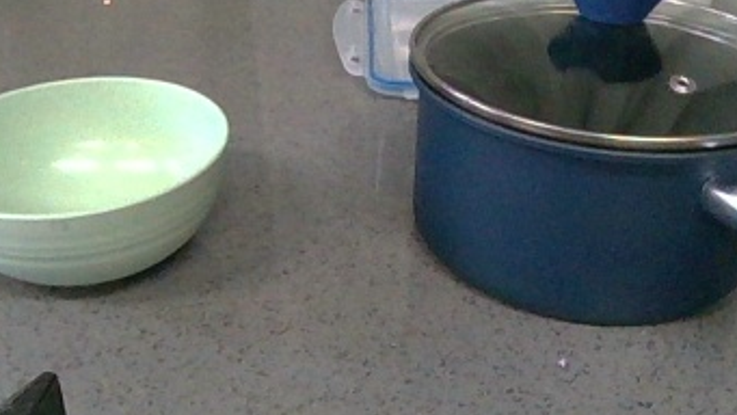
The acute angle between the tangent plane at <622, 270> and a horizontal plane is 85°.
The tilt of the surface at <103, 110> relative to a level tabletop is 73°.
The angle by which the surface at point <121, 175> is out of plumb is 50°.
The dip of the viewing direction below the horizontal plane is 31°.
